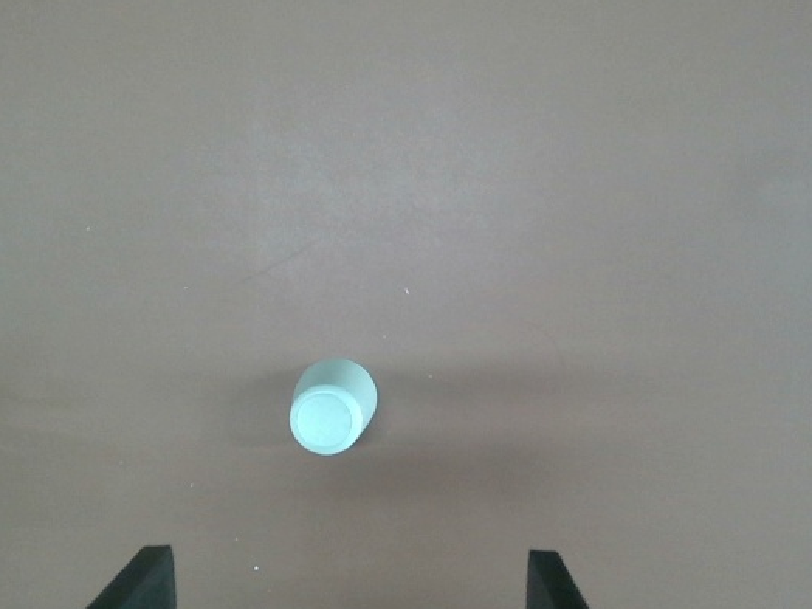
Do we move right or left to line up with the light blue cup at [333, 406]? left
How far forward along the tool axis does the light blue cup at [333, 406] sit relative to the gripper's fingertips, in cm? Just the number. 29.2
